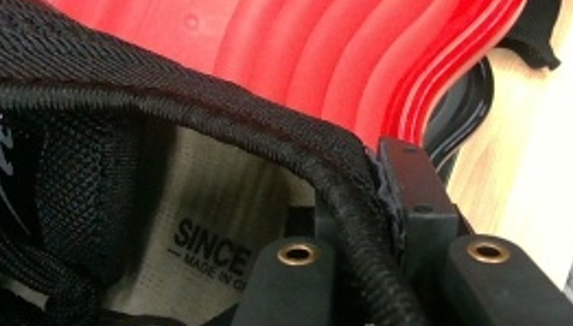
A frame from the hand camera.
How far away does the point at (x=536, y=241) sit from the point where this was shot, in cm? approx. 48.8 centimeters
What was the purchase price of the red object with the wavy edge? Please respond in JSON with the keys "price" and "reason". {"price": null, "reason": "The purchase price cannot be determined from the photo."}
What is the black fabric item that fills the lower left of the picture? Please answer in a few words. A black shoe.
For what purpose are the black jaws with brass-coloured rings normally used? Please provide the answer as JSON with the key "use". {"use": "gripping and holding objects"}
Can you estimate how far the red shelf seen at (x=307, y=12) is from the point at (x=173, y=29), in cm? approx. 6.4 centimeters
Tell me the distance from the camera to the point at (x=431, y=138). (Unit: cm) approx. 43.8 centimeters
